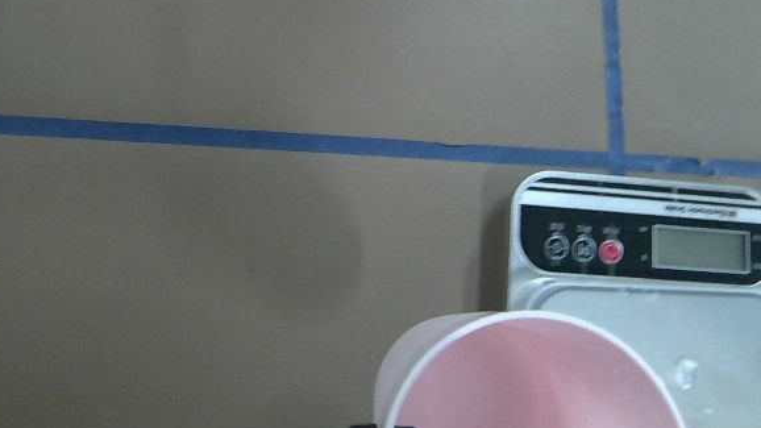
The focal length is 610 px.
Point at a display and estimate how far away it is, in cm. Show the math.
Position in the image: (680, 248)
Endpoints: (699, 271), (702, 227)
Size in the image = √((702 − 699)² + (271 − 227)²) = 44 px
Actual size ≈ 2.3 cm
Distance from the camera = focal length × actual size / size in the image = 610 × 2.3 / 44 = 31.9 cm
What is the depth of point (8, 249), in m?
0.306
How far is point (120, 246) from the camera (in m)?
0.311
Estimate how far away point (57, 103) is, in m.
0.321
